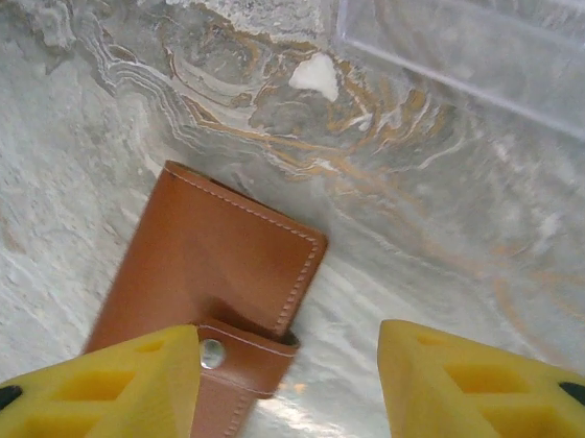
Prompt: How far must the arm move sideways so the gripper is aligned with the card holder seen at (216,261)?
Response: 26 millimetres to the left

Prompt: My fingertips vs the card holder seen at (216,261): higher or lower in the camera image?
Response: lower

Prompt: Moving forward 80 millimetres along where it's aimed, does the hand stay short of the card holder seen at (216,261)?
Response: no

